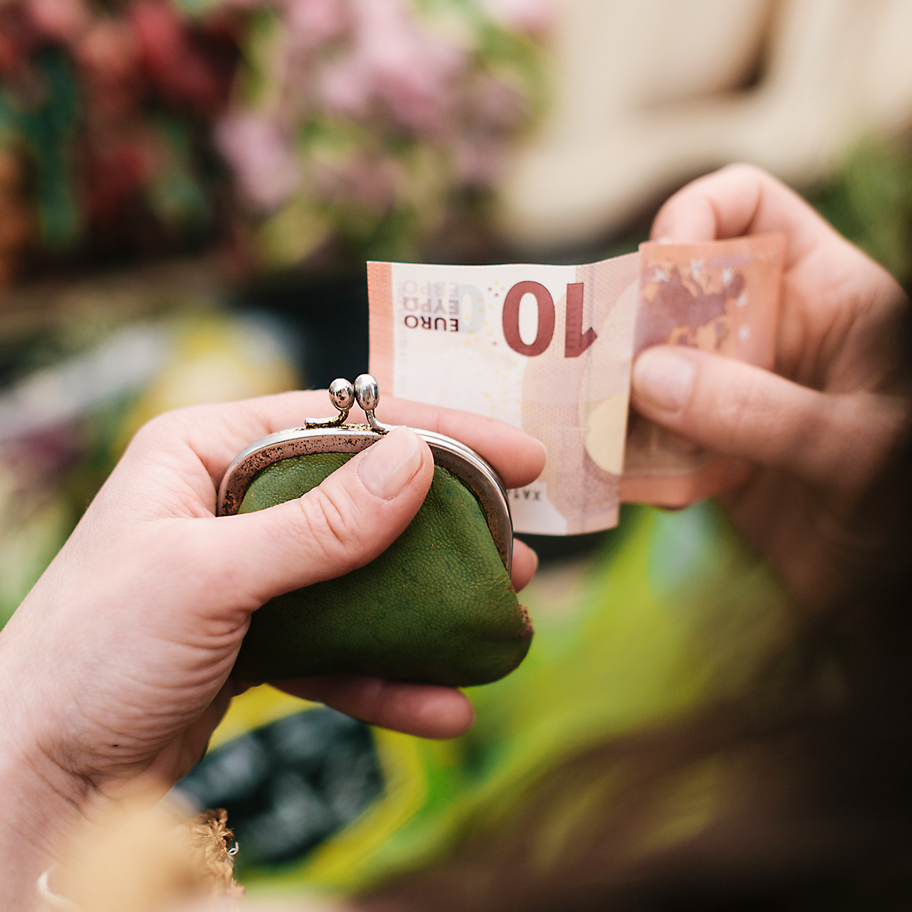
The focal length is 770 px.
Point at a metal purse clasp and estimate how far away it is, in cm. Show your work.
Pixel: (363, 440)
Edge pixels: (245, 447), (499, 479)
Apparent size = sqrt((499 - 245)^2 + (479 - 447)^2) = 256 px
Actual size ≈ 5.8 cm
Depth = focal length * actual size / apparent size = 770 * 5.8 / 256 = 17.4 cm
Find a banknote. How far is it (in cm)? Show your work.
Pixel: (572, 358)
Edge pixels: (372, 366), (769, 351)
Apparent size = sqrt((769 - 372)^2 + (366 - 351)^2) = 397 px
Actual size ≈ 10.0 cm
Depth = focal length * actual size / apparent size = 770 * 10.0 / 397 = 19.4 cm
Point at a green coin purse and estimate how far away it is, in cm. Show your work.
Pixel: (405, 582)
Edge pixels: (252, 444), (506, 673)
Apparent size = sqrt((506 - 252)^2 + (673 - 444)^2) = 342 px
Actual size ≈ 8.0 cm
Depth = focal length * actual size / apparent size = 770 * 8.0 / 342 = 18.0 cm
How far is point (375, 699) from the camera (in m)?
0.228
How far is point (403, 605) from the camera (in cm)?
18.1
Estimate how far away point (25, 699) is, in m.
0.168
